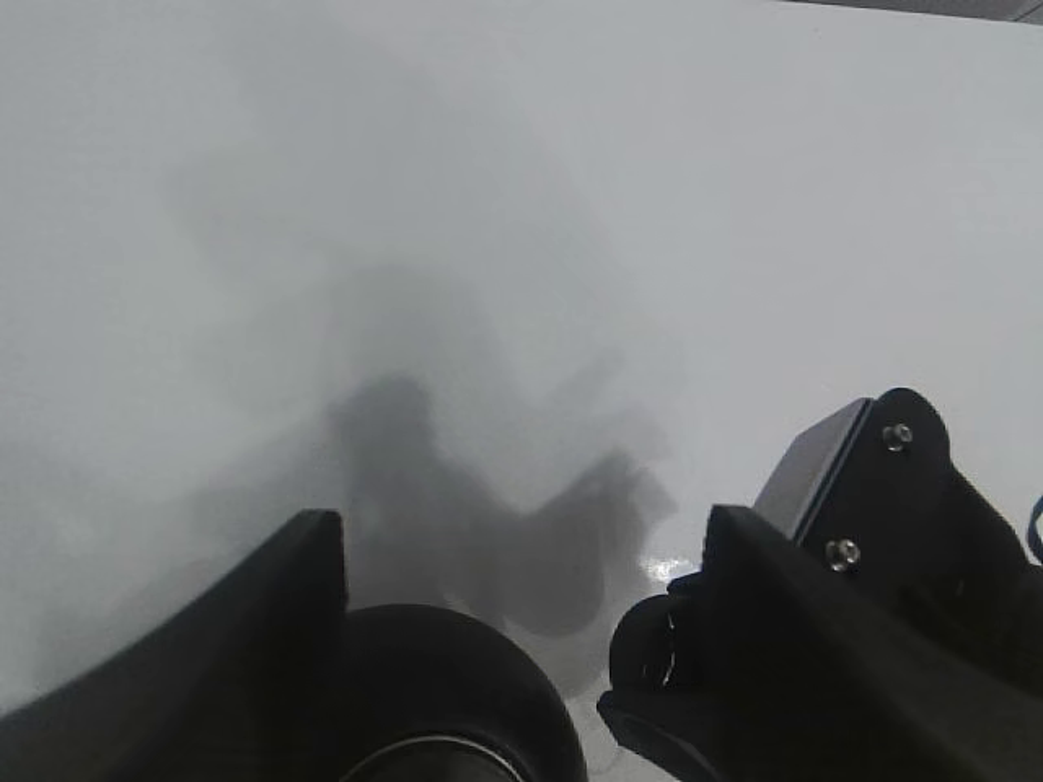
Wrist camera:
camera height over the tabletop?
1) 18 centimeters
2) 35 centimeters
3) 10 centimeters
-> 2
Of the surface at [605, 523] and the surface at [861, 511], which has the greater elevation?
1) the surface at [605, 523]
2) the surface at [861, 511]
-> 2
